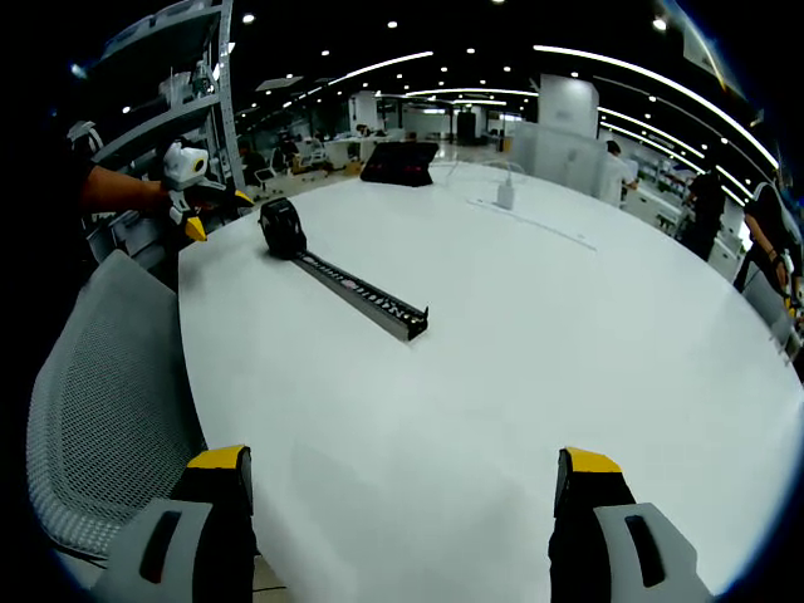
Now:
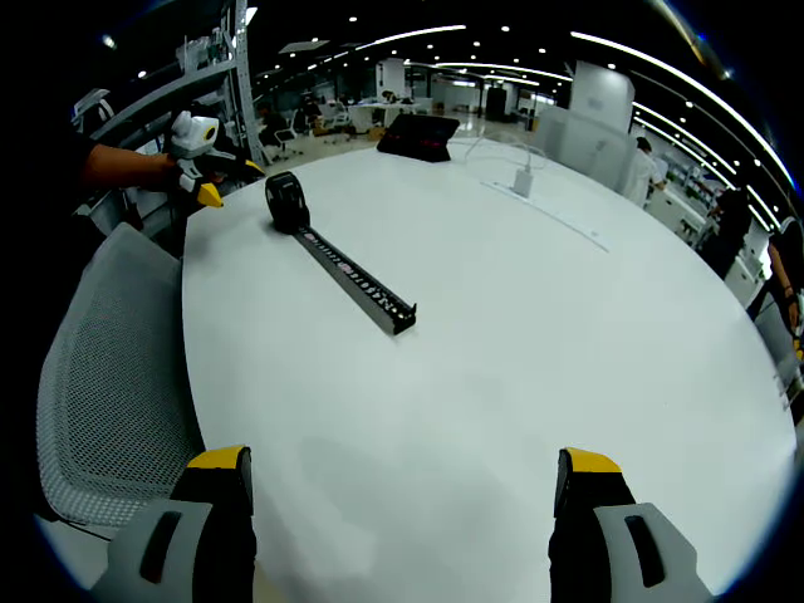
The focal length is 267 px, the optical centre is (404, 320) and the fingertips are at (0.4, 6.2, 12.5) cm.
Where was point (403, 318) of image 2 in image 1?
[416, 323]
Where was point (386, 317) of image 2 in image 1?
[398, 324]
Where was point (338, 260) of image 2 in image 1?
[341, 278]
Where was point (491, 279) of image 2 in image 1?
[492, 284]
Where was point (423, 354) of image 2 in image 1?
[439, 356]
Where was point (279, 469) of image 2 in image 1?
[281, 475]
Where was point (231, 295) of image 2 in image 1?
[232, 317]
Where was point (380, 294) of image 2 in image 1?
[389, 304]
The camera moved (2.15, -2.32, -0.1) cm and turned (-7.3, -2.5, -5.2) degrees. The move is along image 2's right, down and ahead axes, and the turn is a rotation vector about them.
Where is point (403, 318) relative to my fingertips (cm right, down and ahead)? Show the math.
Match in image 1: (416, 323)
Lens distortion: small
Without the rotation = (416, 323) rotated by (7.3, 2.5, 5.2) degrees = (429, 290)
Shift in y = 290 − 318 = -28 px
Pixels from centre = 290 − 320 = -30 px
Depth = (focal length × move down − pixels from centre × move ahead) ÷ shift = (267 × (-2.32) − (-30) × (-0.1)) ÷ (-28) = (-619.44 − 3) ÷ (-28) = -622.44 ÷ (-28) = 22.2 cm
Right of the camera = (x − centre x) × depth ÷ focal length = (403 − 404) × 22.2 ÷ 267 = -0.1 cm
Down from the camera = (y − centre y) × depth ÷ focal length = (318 − 320) × 22.2 ÷ 267 = -0.2 cm
Offset = (right, down, depth) − fingertips = (-0.1, -0.2, 22.2) − (0.4, 6.2, 12.5) = (-0.5, -6.4, 9.7) cm
Between the fingers? no
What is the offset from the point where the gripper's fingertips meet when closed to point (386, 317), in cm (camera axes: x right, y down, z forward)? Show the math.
Match in image 1: (398, 324)
Lens distortion: small
Without the rotation = (398, 324) rotated by (7.3, 2.5, 5.2) degrees = (411, 290)
Shift in y = 290 − 317 = -27 px
Pixels from centre = 290 − 320 = -30 px
Depth = (focal length × move down − pixels from centre × move ahead) ÷ shift = (267 × (-2.32) − (-30) × (-0.1)) ÷ (-27) = (-619.44 − 3) ÷ (-27) = -622.44 ÷ (-27) = 23.1 cm
Right of the camera = (x − centre x) × depth ÷ focal length = (386 − 404) × 23.1 ÷ 267 = -1.6 cm
Down from the camera = (y − centre y) × depth ÷ focal length = (317 − 320) × 23.1 ÷ 267 = -0.3 cm
Offset = (right, down, depth) − fingertips = (-1.6, -0.3, 23.1) − (0.4, 6.2, 12.5) = (-2.0, -6.5, 10.6) cm
Between the fingers? no
